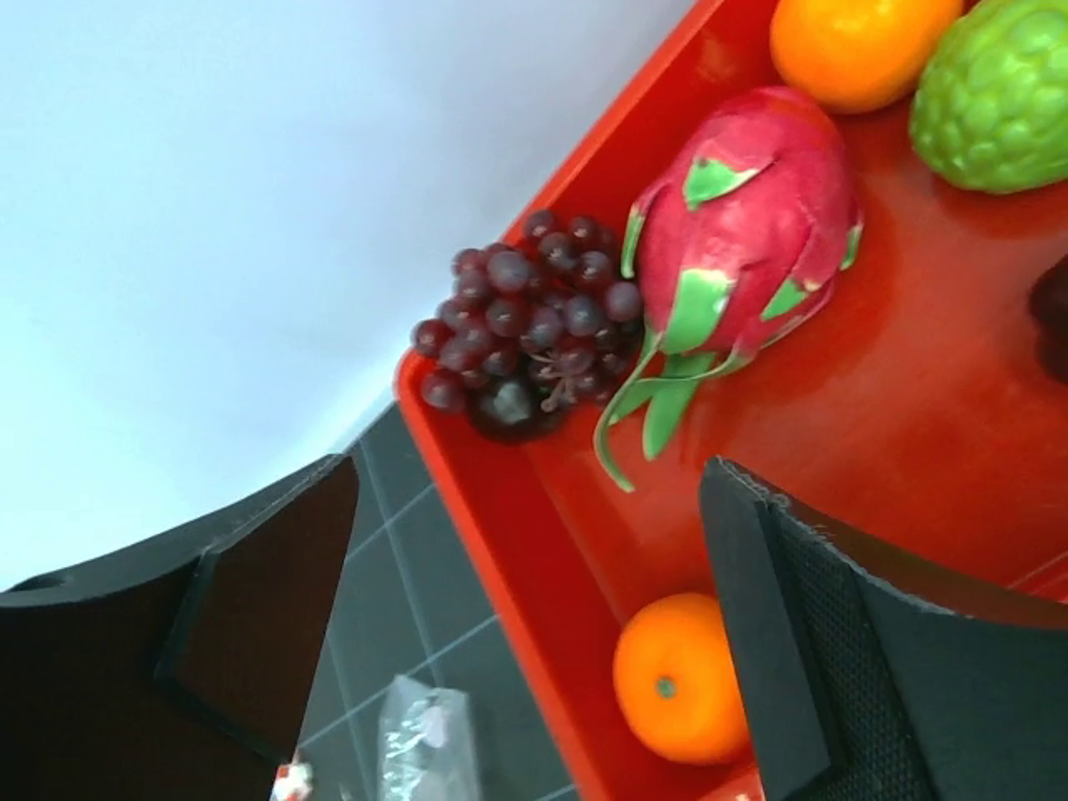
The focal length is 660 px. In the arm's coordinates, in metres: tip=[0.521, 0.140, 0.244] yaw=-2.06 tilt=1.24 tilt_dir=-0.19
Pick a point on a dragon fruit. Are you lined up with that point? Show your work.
Dragon fruit: at (740, 241)
Spot straight below the gripper: (831, 525)
Gap right in the image ~ 0.003 m
Gap up in the image ~ 0.109 m
Image right, in the arm's axes = (cos(yaw), sin(yaw)) = (cos(-2.06), sin(-2.06)) = (-0.470, -0.883)
Image up, in the arm's axes = (-sin(yaw), cos(yaw)) = (0.883, -0.470)
Move = gap right * image right + gap up * image up = 0.003 * (-0.470, -0.883) + 0.109 * (0.883, -0.470) = (0.095, -0.054) m
New position = tip + move = (0.521, 0.140) + (0.095, -0.054) = (0.616, 0.086) m
Length of the move = sqrt(0.095**2 + (-0.054)**2) = 0.109 m
Lined up (within 0.02 m)? 0.109 >= 0.02, so no
